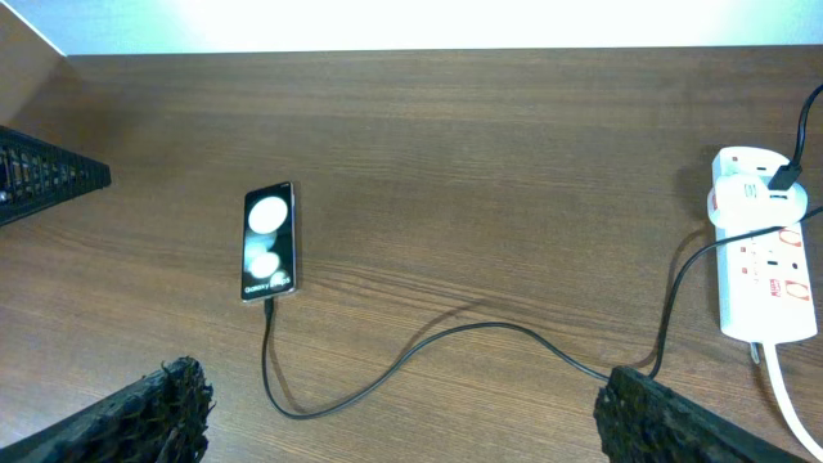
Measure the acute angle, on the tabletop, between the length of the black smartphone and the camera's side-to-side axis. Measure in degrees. 81
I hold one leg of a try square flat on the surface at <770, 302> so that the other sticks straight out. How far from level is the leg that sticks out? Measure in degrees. 85
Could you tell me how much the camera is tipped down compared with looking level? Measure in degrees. 59
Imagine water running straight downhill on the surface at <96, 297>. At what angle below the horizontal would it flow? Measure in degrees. 0
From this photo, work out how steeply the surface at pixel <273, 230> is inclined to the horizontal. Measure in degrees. 2
